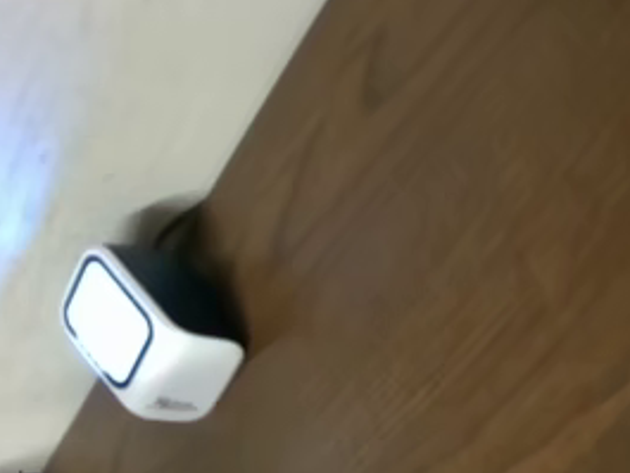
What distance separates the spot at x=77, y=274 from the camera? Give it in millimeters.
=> ~600 millimeters.
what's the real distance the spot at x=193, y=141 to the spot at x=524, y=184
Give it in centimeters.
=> ~29.1 centimeters.
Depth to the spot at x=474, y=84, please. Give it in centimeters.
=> ~42.0 centimeters.
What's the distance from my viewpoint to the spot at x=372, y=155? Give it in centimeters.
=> ~48.4 centimeters.
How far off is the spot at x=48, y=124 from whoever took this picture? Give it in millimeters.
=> ~544 millimeters.
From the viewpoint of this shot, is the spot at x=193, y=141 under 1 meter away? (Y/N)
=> Y.
